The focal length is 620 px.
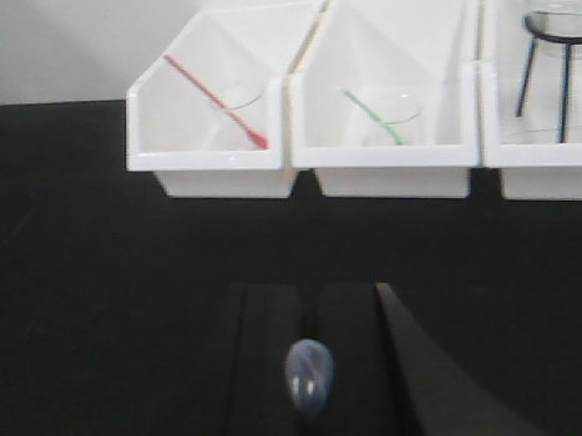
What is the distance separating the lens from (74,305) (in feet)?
1.724

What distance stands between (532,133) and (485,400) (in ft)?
1.704

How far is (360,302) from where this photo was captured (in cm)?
11.3

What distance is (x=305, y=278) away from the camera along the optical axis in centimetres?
49.0

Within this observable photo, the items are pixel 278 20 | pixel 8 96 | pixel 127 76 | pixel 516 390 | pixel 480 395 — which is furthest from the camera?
pixel 8 96

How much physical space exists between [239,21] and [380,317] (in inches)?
24.67

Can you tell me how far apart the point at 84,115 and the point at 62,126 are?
0.031m

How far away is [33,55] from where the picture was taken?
810 millimetres

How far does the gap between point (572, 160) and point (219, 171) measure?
295 mm

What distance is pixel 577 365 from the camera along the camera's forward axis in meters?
0.382

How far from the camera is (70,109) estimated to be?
839mm

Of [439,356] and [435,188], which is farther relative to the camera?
[435,188]

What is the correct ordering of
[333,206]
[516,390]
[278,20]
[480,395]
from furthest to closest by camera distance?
1. [278,20]
2. [333,206]
3. [516,390]
4. [480,395]

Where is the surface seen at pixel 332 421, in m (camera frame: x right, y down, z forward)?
(0.006, 0.027, 0.086)

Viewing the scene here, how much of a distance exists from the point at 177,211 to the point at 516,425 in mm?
540

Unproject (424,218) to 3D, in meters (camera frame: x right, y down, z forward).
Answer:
(0.112, 0.001, 0.513)

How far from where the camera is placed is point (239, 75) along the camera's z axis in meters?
0.696

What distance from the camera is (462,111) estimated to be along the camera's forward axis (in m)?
0.471

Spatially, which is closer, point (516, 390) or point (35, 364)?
point (516, 390)

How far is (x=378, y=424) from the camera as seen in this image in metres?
0.086

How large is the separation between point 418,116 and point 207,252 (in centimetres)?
25.9

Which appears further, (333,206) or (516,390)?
(333,206)

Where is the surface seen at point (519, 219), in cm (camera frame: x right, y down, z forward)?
(18.2, 0.1, 48.7)
